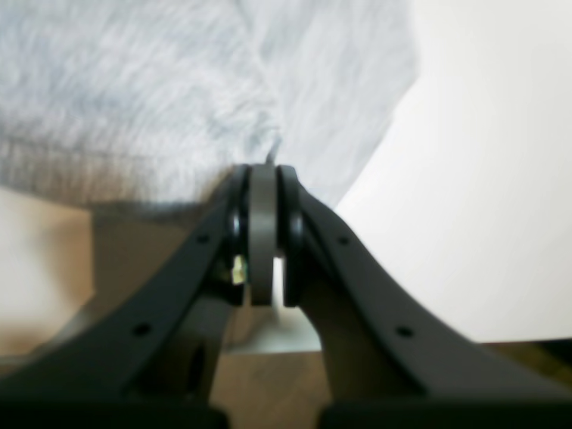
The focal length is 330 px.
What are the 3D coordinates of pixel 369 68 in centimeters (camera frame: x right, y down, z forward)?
(3.6, -6.4, 14.6)

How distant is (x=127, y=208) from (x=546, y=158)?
233mm

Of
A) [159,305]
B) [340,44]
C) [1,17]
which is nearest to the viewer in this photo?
[159,305]

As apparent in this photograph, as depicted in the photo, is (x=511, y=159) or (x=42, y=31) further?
(x=511, y=159)

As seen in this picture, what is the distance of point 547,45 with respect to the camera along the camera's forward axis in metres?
0.18

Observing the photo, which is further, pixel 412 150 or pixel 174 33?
pixel 412 150

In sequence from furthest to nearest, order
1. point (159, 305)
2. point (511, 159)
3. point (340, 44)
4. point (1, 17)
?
point (511, 159) → point (340, 44) → point (1, 17) → point (159, 305)

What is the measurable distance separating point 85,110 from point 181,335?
0.316 feet

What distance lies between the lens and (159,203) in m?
0.13

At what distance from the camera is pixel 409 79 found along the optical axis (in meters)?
0.16

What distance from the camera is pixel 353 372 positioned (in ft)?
0.22

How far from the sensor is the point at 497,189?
0.640ft

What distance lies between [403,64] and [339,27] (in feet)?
0.12

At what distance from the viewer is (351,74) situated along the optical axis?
143mm

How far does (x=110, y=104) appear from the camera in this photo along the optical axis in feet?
0.38

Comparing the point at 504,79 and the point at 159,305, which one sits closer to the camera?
the point at 159,305

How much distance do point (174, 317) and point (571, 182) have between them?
258 mm

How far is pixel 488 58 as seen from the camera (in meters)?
0.17

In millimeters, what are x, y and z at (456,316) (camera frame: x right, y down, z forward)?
(109, 65, 213)

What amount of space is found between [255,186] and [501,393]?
2.82 inches

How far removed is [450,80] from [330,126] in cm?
7.0

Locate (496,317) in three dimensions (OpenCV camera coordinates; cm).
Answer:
(14.2, 7.0, 22.7)

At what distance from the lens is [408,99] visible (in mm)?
159
